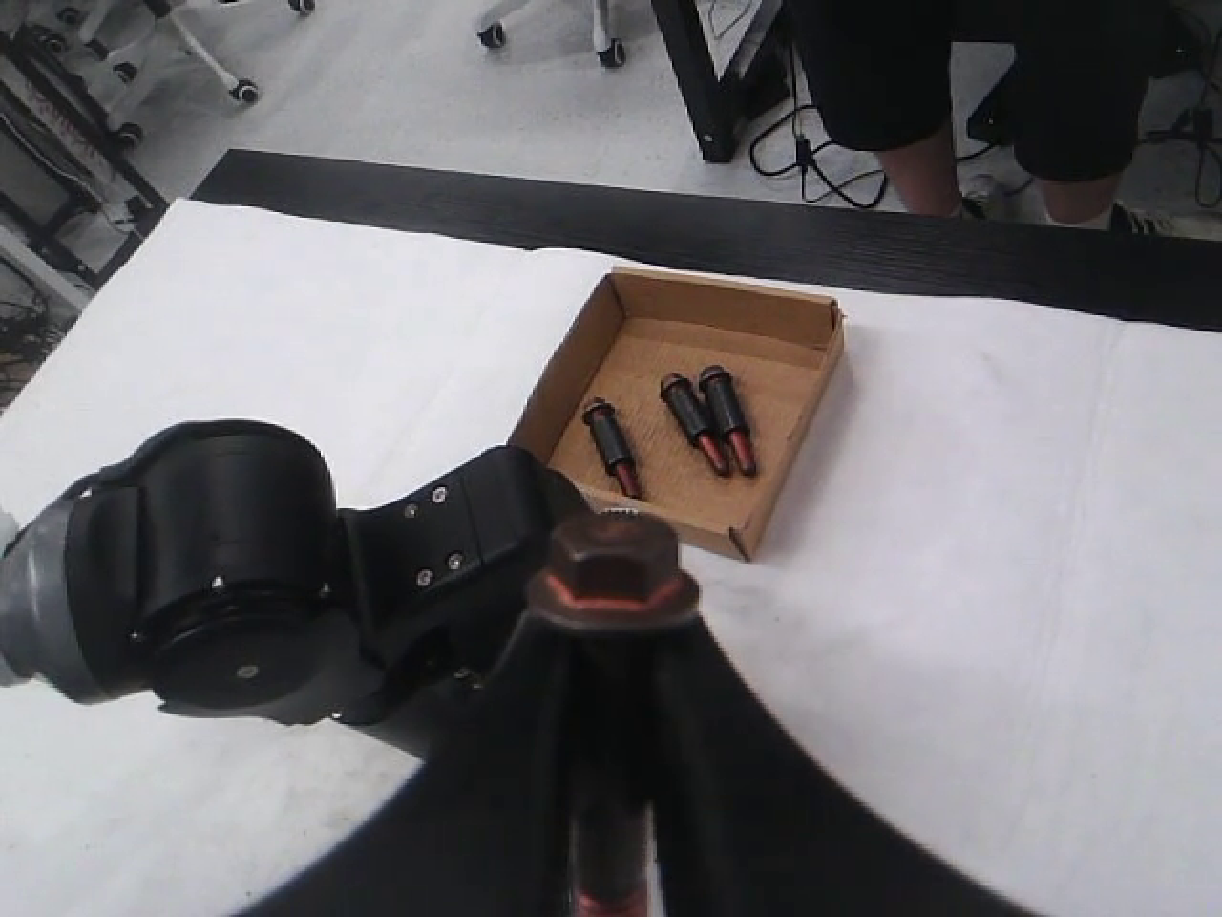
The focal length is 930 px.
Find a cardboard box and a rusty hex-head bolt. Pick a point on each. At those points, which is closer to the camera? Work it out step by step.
Cardboard box: pixel (646, 325), depth ≈ 61.8 cm
Rusty hex-head bolt: pixel (613, 574), depth ≈ 10.3 cm
Depths: 10.3 < 61.8
Closer to the camera: rusty hex-head bolt
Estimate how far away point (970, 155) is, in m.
1.605
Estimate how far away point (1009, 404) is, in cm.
50.6
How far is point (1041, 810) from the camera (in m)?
0.400
